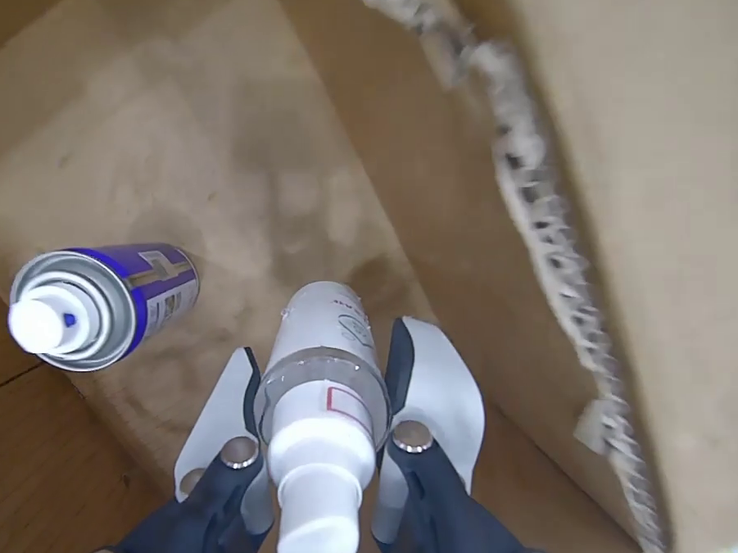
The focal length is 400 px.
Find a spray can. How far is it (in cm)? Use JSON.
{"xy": [322, 404], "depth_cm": 8.8}
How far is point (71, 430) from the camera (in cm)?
22.8
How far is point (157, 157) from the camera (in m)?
0.21
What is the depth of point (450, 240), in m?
0.16
